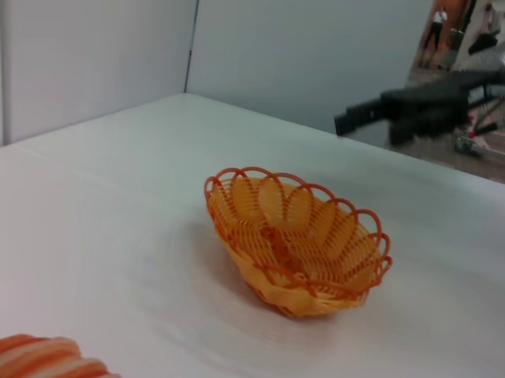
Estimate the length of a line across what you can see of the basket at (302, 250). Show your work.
Real size ≈ 13.9 cm
Edges: (206, 200), (375, 286)
Size in pixels = sqrt((375 - 206)^2 + (286 - 200)^2) = 190 px
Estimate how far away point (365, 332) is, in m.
0.333
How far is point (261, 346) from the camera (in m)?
0.300
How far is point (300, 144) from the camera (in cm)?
69.5
